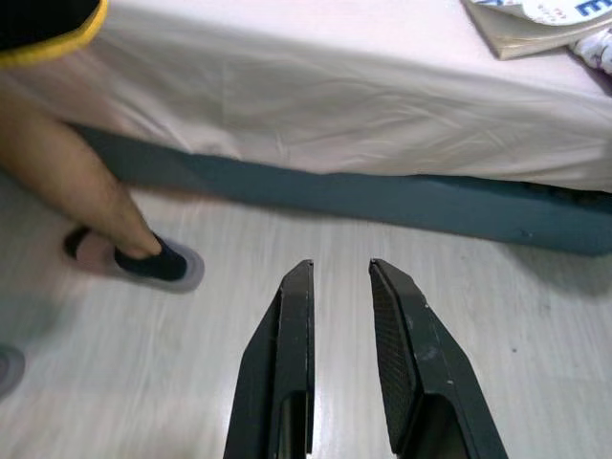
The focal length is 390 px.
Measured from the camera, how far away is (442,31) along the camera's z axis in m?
0.58

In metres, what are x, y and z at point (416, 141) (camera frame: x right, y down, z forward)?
(0.180, -0.136, 0.631)

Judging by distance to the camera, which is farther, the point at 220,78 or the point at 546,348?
the point at 546,348

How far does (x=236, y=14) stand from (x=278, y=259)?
17.74 inches

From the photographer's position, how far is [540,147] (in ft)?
2.06

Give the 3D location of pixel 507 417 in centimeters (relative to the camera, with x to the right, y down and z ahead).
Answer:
(38.0, 36.2, 72.5)

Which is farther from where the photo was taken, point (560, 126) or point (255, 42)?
point (560, 126)

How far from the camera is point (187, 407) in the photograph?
0.64m

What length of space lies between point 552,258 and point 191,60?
0.90 metres

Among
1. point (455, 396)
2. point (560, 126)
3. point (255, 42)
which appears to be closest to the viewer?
point (455, 396)

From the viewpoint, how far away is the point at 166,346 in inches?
26.70

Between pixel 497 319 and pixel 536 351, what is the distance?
97 millimetres

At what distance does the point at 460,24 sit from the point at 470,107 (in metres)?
0.13

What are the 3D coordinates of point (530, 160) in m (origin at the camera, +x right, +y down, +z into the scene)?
(0.378, -0.109, 0.649)

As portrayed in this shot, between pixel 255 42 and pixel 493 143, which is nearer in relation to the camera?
pixel 255 42

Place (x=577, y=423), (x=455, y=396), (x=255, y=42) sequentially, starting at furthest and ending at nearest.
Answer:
(x=577, y=423) > (x=255, y=42) > (x=455, y=396)

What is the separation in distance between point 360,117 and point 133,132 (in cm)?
37.5

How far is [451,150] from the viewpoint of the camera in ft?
2.11

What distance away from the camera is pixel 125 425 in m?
0.61

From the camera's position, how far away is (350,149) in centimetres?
65.0

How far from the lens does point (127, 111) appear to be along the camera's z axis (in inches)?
24.29

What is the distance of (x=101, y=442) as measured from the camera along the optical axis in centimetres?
59.3

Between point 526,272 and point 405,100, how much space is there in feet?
1.85
